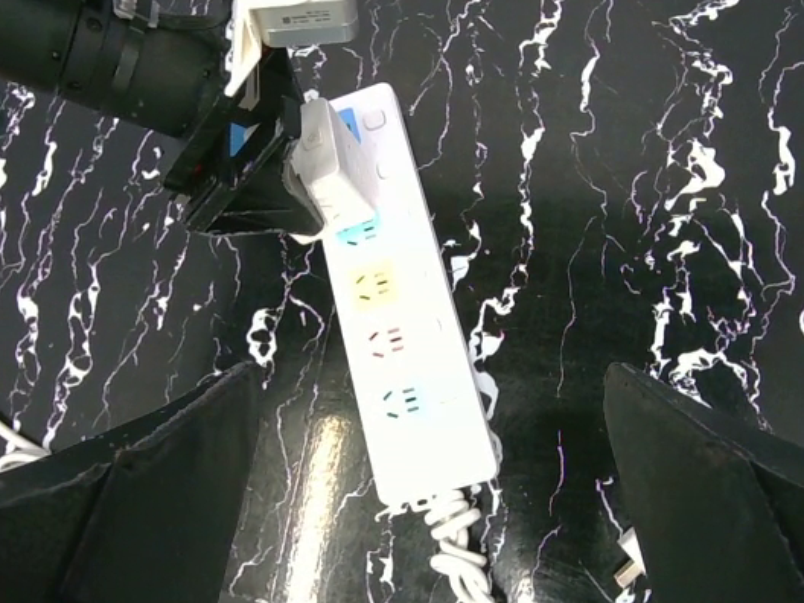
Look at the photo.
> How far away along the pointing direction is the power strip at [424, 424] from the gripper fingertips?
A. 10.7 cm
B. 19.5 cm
A.
